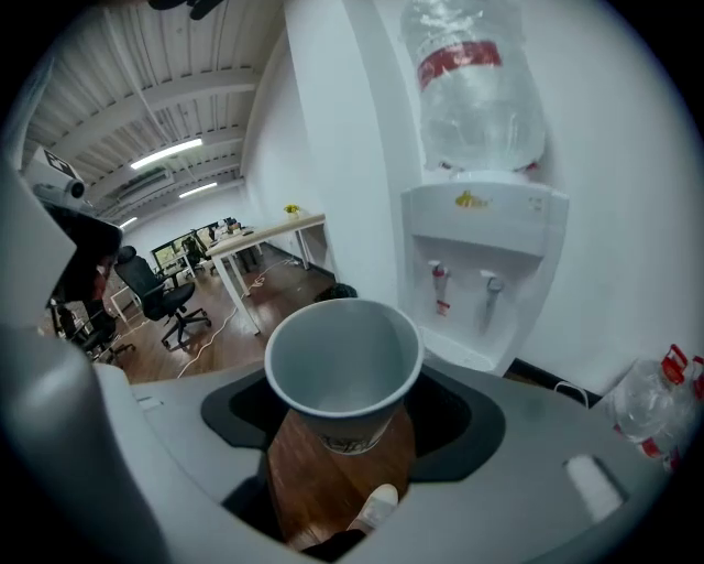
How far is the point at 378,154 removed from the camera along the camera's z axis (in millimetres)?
510

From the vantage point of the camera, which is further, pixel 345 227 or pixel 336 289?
pixel 336 289

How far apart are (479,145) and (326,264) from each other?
180.3cm

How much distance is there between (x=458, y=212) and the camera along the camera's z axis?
24.2 centimetres

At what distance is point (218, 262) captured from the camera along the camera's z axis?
953 mm

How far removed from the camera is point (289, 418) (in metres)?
0.648

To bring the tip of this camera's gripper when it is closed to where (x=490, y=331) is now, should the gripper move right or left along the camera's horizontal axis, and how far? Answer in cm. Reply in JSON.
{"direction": "right", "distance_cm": 30.9}

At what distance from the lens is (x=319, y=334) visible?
0.097 m

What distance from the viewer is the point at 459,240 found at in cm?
26.4

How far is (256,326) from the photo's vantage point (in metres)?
1.263

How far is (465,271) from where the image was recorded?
288 mm

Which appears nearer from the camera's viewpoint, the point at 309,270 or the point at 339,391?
the point at 339,391

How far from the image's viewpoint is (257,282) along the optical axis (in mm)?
2287

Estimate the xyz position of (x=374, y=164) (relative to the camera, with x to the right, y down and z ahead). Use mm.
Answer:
(84, -435, 547)

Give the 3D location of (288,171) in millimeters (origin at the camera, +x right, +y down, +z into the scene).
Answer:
(-733, -1262, 1650)

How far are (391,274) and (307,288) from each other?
1309 millimetres

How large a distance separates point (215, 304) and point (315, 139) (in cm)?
234.1

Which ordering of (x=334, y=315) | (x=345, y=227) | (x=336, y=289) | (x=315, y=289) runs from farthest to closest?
1. (x=315, y=289)
2. (x=336, y=289)
3. (x=345, y=227)
4. (x=334, y=315)

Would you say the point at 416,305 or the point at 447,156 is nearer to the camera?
the point at 447,156

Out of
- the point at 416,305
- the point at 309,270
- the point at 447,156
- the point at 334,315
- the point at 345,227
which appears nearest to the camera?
the point at 334,315

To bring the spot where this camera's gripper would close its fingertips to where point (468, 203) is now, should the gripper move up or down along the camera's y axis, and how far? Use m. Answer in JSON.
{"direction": "up", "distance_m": 0.178}

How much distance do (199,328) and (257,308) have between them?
764mm

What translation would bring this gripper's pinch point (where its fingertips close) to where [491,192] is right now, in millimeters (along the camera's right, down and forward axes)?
(214, -185, 81)

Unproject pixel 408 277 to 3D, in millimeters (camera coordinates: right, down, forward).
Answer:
(141, -9, 402)

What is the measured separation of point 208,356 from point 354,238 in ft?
4.989

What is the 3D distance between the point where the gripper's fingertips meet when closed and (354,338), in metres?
0.019

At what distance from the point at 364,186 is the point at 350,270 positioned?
0.499 metres
